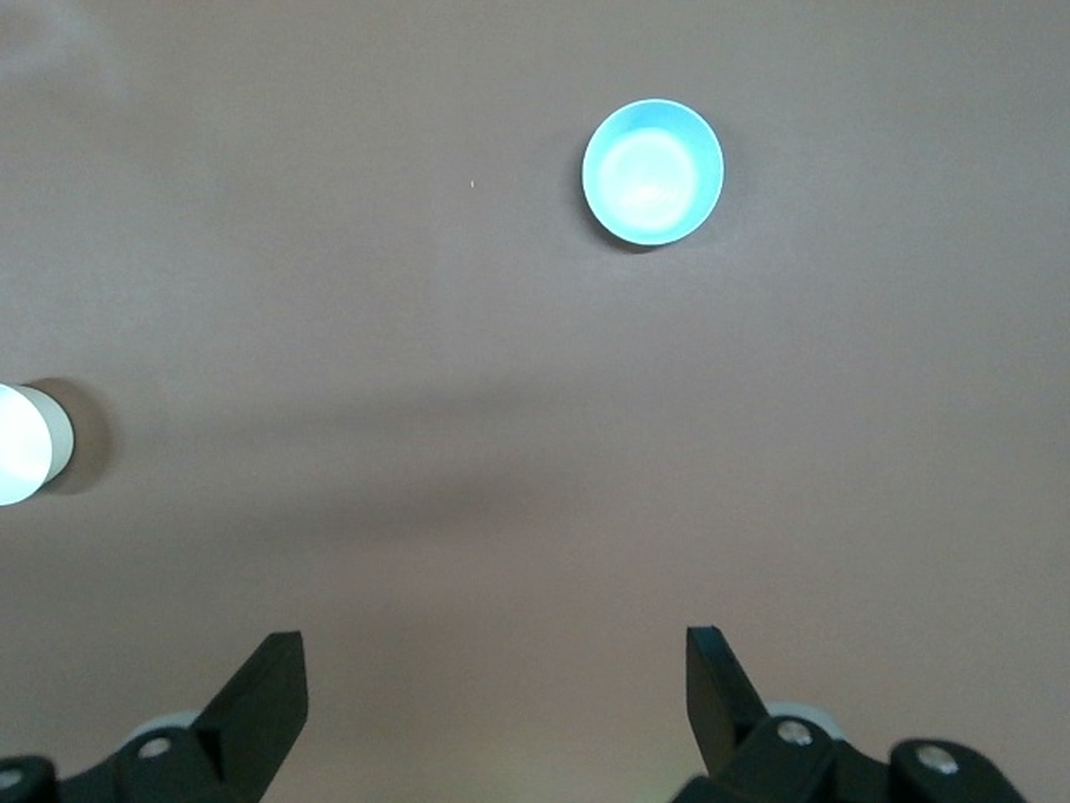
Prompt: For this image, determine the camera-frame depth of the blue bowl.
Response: roughly 59 centimeters

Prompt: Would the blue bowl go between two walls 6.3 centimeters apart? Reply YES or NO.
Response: NO

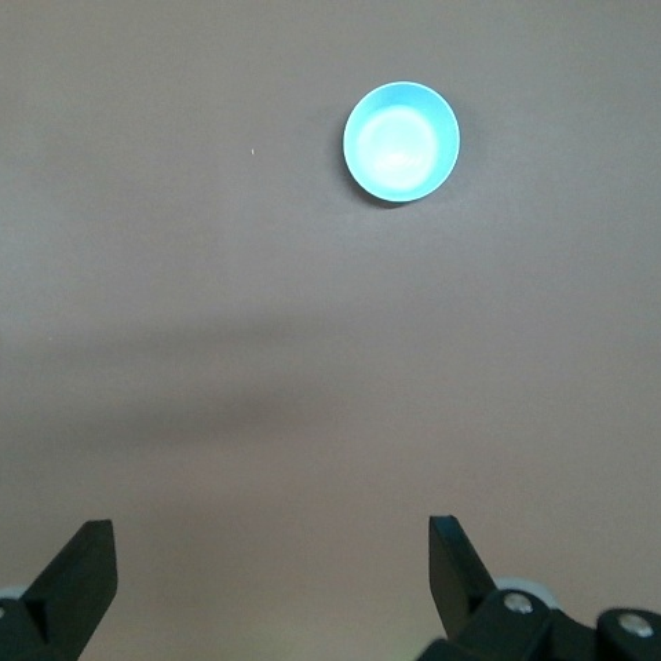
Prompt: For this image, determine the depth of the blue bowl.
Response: roughly 59 centimeters

